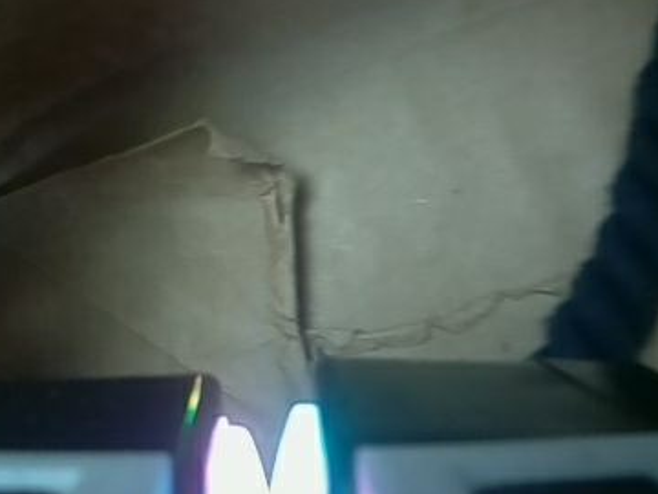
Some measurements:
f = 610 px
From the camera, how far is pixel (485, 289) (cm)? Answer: It's 13.4 cm away.
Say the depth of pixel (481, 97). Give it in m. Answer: Looks like 0.135 m.
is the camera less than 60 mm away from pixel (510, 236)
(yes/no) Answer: No
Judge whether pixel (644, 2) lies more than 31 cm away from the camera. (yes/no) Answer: No
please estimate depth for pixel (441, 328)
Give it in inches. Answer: 5.3 in, roughly.
